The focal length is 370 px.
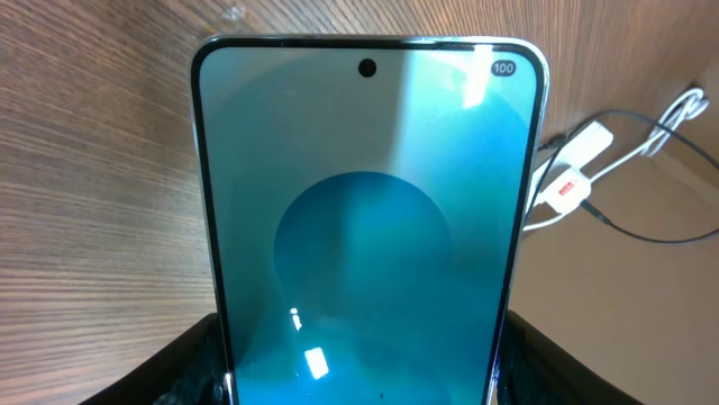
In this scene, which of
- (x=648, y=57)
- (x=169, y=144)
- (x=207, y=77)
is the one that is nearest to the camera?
(x=207, y=77)

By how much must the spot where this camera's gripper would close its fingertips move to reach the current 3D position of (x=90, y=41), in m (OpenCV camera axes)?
(-0.075, -0.079, 0.006)

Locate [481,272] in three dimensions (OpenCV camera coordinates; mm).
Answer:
(27, 15, 81)

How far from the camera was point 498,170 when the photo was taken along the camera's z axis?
0.241ft

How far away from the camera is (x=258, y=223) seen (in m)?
0.08

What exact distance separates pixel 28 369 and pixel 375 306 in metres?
0.23

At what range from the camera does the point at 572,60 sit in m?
0.27

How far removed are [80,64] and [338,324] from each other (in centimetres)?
10.4

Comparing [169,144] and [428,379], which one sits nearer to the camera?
[428,379]

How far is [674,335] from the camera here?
66.5 cm

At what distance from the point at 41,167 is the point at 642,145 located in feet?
2.64

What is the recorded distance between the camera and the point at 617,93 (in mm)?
394

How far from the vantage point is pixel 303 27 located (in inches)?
5.27

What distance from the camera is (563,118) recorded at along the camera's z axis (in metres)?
0.36

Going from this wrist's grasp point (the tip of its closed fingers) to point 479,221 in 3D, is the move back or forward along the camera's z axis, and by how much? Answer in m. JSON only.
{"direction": "back", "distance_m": 0.018}

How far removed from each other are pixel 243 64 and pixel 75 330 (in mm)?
206

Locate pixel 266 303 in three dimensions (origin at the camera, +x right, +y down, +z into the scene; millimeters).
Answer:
(-22, 23, 84)

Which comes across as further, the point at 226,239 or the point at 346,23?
the point at 346,23

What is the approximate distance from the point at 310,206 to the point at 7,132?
10.1 cm

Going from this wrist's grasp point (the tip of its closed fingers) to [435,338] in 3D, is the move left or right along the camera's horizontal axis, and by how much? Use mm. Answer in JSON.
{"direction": "right", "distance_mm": 19}

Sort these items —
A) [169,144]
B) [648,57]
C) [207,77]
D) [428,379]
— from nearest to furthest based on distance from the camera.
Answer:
[207,77], [428,379], [169,144], [648,57]

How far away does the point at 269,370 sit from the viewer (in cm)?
8.9

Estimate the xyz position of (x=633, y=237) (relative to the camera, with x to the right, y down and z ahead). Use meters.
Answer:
(0.550, 0.070, 0.729)

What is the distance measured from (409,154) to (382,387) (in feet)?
0.20

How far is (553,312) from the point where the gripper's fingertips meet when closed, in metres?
0.81

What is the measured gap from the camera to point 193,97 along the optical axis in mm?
70

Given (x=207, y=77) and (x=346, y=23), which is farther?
(x=346, y=23)
